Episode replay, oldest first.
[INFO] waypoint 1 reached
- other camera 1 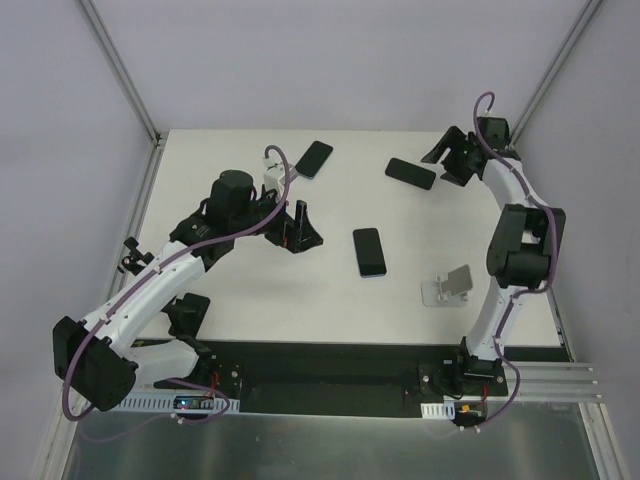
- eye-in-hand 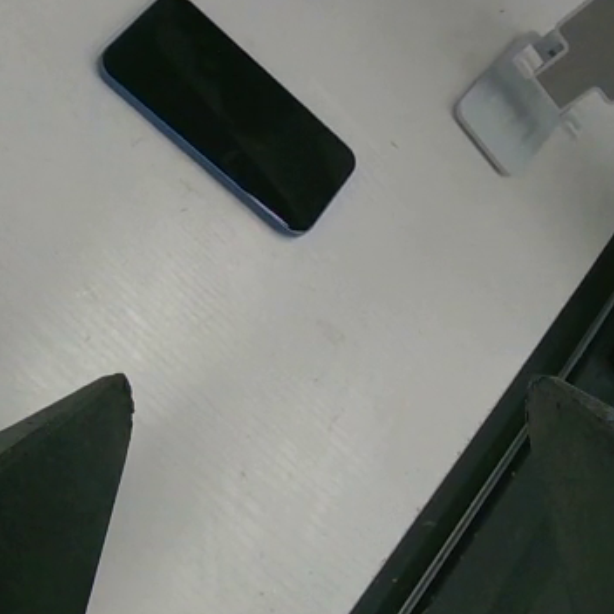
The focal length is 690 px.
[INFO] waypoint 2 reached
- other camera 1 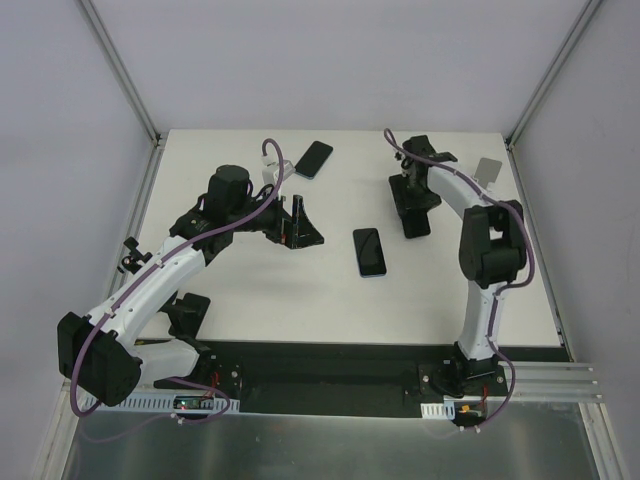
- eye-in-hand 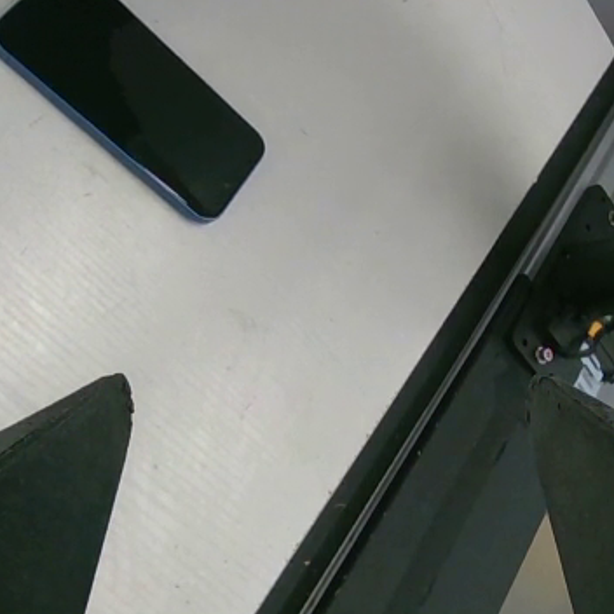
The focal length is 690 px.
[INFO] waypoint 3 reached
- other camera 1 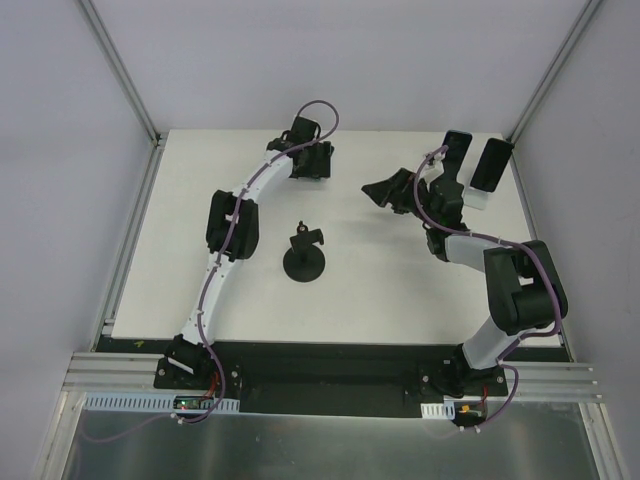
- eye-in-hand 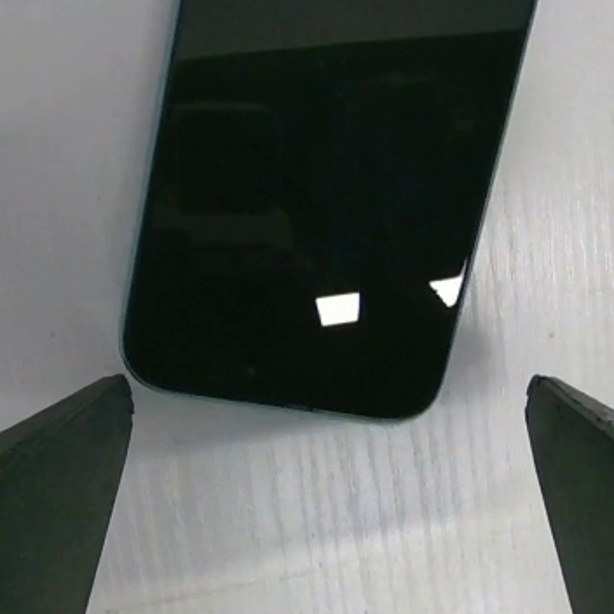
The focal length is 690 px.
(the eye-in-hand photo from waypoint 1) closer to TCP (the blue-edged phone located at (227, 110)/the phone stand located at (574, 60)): blue-edged phone
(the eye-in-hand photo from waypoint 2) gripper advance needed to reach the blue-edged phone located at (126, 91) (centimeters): 24.3
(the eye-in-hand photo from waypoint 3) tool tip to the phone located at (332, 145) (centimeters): 5.2
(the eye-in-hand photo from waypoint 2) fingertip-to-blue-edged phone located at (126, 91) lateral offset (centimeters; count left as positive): +11.1
